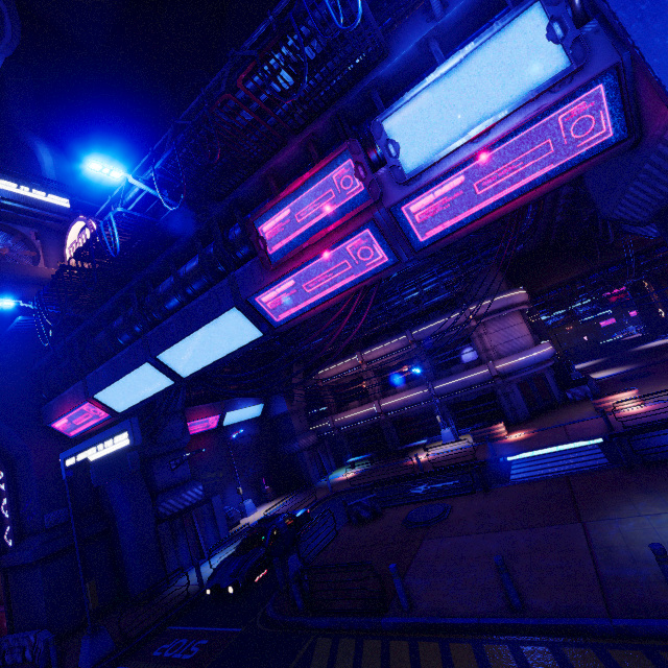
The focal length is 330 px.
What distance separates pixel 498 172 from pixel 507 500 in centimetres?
1165

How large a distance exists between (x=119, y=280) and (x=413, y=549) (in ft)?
49.0

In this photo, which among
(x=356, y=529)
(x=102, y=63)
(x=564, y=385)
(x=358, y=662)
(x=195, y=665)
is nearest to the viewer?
(x=358, y=662)

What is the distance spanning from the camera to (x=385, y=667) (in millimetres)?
7316

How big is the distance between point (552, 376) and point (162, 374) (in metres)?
26.9

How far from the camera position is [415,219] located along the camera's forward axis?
8.06m

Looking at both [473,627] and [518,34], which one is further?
[473,627]

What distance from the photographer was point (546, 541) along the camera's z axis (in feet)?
30.8

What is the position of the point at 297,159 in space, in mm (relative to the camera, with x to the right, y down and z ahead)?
(-1038, -5038, 9625)

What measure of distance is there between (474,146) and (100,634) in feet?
62.4

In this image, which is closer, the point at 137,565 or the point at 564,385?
the point at 137,565

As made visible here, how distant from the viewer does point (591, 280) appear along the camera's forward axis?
31859mm

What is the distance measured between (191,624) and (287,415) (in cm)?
1830

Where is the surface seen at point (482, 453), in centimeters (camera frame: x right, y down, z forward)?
(882, 709, 1981)

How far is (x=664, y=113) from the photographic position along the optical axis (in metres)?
5.57

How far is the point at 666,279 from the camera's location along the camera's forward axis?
3769cm

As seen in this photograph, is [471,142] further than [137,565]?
No

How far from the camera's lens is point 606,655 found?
590 cm

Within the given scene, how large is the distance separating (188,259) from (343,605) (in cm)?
1253

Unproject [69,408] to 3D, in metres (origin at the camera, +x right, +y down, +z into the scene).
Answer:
(-12.43, 3.51, 15.70)

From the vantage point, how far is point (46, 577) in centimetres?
1487

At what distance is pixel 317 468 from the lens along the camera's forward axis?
2909 centimetres

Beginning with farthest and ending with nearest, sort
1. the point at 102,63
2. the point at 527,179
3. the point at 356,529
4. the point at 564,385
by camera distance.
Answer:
the point at 102,63 → the point at 564,385 → the point at 356,529 → the point at 527,179
